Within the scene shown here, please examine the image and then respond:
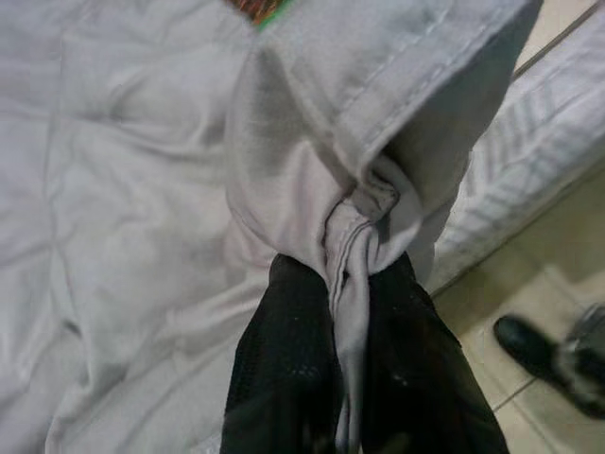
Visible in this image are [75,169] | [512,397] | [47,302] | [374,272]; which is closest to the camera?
[374,272]

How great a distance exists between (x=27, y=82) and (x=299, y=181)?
1.297ft

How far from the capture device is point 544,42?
0.295 m

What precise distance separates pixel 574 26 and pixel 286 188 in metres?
0.339

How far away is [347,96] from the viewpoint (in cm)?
6.4

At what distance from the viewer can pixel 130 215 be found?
0.230 meters

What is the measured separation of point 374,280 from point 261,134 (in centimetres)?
3.8

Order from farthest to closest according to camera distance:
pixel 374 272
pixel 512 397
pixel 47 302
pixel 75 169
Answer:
pixel 512 397
pixel 75 169
pixel 47 302
pixel 374 272

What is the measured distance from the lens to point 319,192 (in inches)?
2.92

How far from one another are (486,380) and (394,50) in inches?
29.97

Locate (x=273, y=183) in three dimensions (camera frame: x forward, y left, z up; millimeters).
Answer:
(83, 7, 9)

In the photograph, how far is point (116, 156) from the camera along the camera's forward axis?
0.262 m

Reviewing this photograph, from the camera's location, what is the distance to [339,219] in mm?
71

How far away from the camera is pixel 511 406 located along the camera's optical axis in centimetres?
66.5

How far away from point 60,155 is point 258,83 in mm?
265

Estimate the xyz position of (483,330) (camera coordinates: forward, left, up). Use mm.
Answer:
(716, -337, -197)

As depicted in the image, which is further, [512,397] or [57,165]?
[512,397]

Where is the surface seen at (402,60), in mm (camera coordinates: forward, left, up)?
(61, -15, 27)

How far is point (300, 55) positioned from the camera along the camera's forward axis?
67 millimetres

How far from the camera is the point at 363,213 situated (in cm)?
7.0

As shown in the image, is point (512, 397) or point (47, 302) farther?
point (512, 397)

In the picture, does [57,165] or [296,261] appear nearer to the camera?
[296,261]

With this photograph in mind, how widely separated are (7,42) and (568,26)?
1.715 feet
